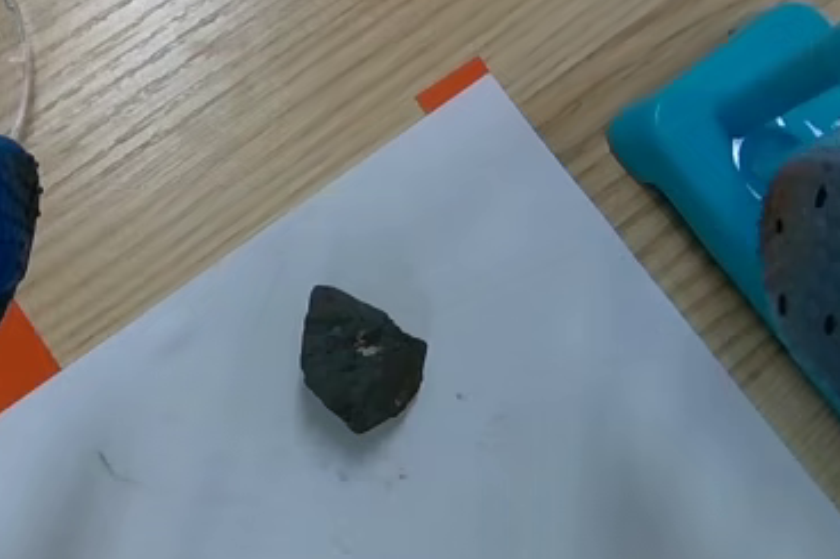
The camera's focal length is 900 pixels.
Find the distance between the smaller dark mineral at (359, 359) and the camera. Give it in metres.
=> 0.175
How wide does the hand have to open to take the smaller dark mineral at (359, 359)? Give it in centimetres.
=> 2.6
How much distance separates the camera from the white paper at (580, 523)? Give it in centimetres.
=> 18.3
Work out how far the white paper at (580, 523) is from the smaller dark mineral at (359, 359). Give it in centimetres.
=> 5.9
